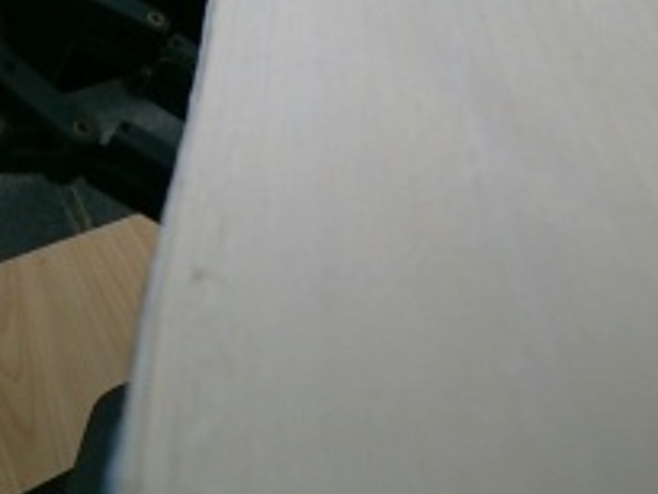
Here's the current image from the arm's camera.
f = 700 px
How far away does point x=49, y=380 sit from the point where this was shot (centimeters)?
39.5
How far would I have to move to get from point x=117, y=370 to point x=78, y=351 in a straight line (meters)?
0.029
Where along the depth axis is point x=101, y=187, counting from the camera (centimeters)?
19.5
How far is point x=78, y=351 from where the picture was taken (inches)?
16.1
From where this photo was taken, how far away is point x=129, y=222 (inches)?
19.0
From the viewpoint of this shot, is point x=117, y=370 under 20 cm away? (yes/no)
No
